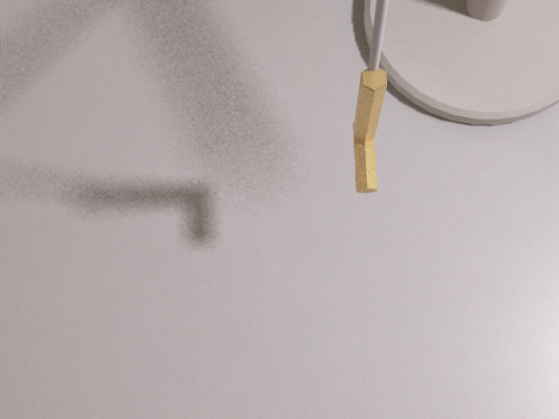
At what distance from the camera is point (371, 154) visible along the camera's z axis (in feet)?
1.021

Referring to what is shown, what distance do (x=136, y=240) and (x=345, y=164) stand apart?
12.1 centimetres

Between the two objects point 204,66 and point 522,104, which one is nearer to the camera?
point 522,104

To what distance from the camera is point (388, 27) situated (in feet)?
1.441

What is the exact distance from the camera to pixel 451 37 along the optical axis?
0.436m

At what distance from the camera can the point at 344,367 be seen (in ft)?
1.336

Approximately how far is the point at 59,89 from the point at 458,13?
0.229 m

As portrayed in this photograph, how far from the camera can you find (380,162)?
1.424ft

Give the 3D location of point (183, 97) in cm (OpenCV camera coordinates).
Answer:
(-5.4, -6.4, 45.0)

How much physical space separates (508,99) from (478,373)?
14.5 centimetres

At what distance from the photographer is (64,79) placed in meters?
0.457

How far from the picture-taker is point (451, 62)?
17.00 inches

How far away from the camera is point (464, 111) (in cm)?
42.5

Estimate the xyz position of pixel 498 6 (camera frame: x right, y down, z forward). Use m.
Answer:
(0.116, -0.108, 0.422)

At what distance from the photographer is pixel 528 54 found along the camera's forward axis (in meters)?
0.430

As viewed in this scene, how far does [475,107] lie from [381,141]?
5.3cm

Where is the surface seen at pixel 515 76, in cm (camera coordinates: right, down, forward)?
(12.7, -7.2, 42.8)

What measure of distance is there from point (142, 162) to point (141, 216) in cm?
3.1

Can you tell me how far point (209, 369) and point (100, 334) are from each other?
0.061 m
